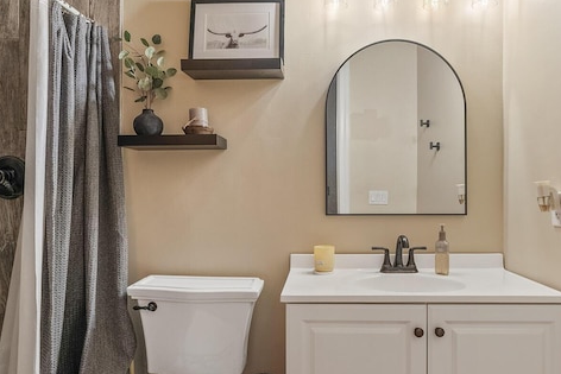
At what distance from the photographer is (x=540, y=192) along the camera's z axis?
4.52ft

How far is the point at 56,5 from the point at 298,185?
3.98 ft

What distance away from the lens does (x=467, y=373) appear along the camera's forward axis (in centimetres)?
126

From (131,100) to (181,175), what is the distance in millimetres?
430

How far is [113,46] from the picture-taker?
1915 mm

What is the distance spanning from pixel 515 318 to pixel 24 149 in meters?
2.13

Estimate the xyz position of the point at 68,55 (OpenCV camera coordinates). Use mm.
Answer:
(-842, -526, 1639)

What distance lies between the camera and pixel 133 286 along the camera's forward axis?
1.67m

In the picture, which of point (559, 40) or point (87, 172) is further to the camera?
point (87, 172)

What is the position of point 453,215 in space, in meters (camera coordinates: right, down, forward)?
(0.81, 0.13, 1.78)

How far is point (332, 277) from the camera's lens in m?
1.65

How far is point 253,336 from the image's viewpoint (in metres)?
1.84

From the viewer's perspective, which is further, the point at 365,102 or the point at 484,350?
the point at 365,102

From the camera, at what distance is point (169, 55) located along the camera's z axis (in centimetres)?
192

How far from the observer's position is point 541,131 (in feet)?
4.71

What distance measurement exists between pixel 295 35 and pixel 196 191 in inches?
34.5

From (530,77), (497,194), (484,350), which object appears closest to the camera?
(484,350)

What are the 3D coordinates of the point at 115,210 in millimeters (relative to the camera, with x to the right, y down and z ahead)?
(-715, 105, 1770)

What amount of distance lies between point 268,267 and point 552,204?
1196mm

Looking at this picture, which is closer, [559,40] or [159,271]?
[559,40]

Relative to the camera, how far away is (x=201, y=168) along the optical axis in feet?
6.20

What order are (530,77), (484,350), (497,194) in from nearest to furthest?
1. (484,350)
2. (530,77)
3. (497,194)

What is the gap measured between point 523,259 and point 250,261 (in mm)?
1203
